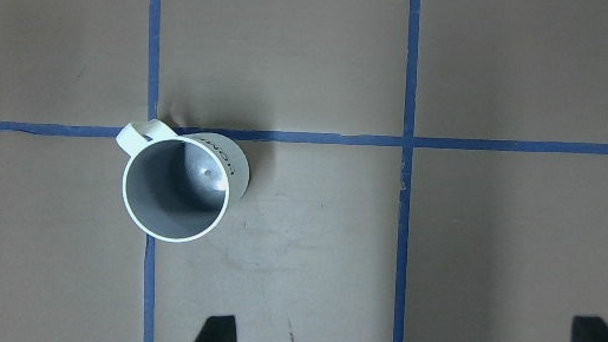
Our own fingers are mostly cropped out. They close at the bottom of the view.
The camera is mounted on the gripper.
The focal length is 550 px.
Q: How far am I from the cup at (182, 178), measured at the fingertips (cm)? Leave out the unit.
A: 40.8
